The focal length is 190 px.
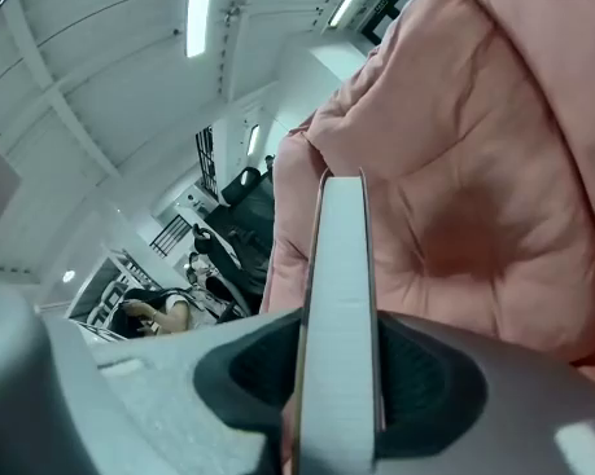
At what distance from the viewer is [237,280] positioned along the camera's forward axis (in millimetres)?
1461

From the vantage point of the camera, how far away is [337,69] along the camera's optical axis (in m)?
2.858

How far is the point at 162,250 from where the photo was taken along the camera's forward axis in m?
5.516

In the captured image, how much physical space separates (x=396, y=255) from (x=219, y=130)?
492.1cm

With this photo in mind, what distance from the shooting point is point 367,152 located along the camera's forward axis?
0.845ft

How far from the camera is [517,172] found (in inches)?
4.01

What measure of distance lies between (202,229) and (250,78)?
3.503 metres

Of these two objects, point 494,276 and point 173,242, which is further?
point 173,242

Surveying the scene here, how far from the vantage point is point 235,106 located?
3.341 m

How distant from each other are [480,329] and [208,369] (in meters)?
0.272

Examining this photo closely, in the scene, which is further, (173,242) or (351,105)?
(173,242)

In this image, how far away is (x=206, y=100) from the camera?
2975 mm

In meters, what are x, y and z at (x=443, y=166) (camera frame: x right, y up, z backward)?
(0.174, 0.085, -0.184)

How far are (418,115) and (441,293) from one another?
0.238 metres

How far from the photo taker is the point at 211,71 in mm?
2472

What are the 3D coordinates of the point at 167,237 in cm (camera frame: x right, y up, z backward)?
(-388.1, -5.9, -558.4)

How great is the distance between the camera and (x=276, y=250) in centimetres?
42.5

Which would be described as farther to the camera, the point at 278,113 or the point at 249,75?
the point at 278,113

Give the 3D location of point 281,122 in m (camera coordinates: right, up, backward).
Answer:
(-0.480, 2.835, -4.443)

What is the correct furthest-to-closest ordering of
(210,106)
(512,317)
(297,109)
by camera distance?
(297,109), (210,106), (512,317)

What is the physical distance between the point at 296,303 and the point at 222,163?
5542 mm

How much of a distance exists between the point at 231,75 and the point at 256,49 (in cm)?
69.4

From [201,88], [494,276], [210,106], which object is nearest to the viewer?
[494,276]
